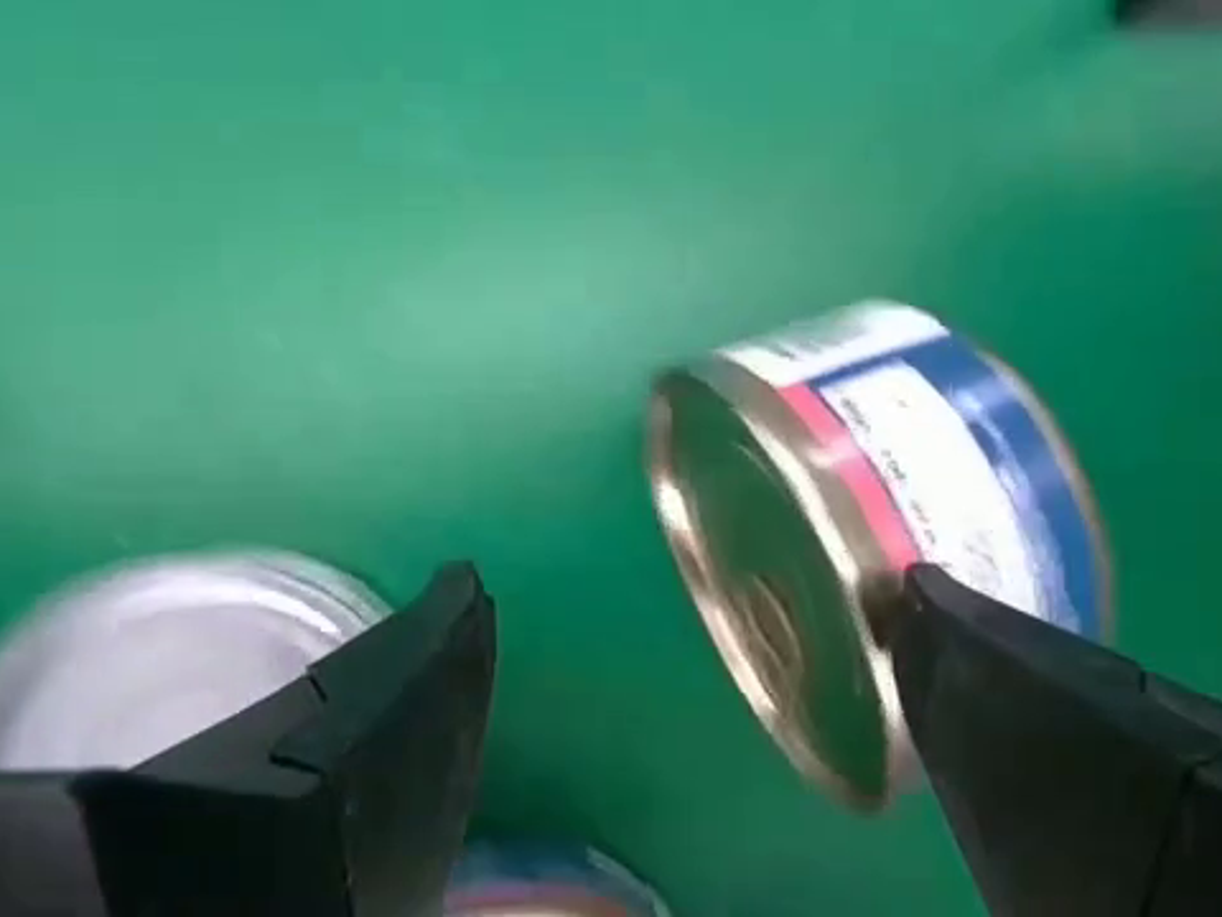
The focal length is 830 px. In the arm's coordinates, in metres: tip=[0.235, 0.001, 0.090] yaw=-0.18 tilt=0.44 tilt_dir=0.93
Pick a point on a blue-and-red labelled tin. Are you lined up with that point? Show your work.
Blue-and-red labelled tin: pixel (874, 574)
Spot straight below the gripper: (581, 563)
Gap right in the picture ≈ 0.022 m
Gap up in the picture ≈ 0.005 m
Picture right, in the arm's axes = (cos(yaw), sin(yaw)) = (cos(-0.18), sin(-0.18)) = (0.984, -0.179)
Picture up, in the arm's axes = (-sin(yaw), cos(yaw)) = (0.179, 0.984)
Move = gap right * picture right + gap up * picture up = 0.022 * (0.984, -0.179) + 0.005 * (0.179, 0.984) = (0.023, 0.001) m
Goal = tip + move = (0.235, 0.001) + (0.023, 0.001) = (0.258, 0.002) m
Length of the move = sqrt(0.023^2 + 0.001^2) = 0.023 m
Lined up (within 0.02 m)? 0.023 >= 0.02, so no
